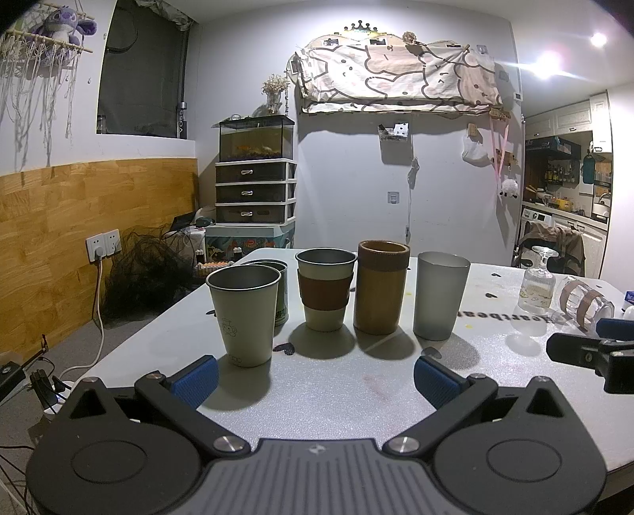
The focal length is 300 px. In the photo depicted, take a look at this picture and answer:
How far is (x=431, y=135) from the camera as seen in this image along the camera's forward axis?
3.754 feet

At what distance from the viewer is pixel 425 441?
6.0cm

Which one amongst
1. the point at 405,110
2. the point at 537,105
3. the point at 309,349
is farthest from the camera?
the point at 537,105

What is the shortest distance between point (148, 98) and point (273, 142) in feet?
2.211

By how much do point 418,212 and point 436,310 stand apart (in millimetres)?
1047

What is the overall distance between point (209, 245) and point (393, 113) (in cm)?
101.6

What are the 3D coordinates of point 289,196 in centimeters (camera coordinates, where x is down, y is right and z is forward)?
(-40.9, -11.7, 126.1)

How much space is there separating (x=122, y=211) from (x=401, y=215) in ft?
3.951

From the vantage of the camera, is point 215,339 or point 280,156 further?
point 280,156

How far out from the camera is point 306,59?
1080 mm

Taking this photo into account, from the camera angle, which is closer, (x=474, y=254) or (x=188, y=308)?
(x=188, y=308)

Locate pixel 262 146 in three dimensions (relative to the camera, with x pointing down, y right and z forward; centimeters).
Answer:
(-61.2, -22.9, 114.8)

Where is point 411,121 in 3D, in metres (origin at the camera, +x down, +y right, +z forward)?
(-0.763, 0.433, 1.138)

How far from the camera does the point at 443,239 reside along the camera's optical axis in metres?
1.310

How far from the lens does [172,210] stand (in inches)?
48.93

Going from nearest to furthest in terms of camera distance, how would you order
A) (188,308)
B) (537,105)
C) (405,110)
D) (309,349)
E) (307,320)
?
(309,349)
(307,320)
(188,308)
(405,110)
(537,105)

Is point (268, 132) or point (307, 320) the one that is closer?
point (307, 320)

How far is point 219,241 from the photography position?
3.950 ft

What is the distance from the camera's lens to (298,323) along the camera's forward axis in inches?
17.19

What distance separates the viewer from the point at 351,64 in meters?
1.068

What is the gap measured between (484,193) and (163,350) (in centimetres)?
140.4

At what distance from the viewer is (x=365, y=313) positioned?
0.404 metres

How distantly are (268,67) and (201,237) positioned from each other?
921mm
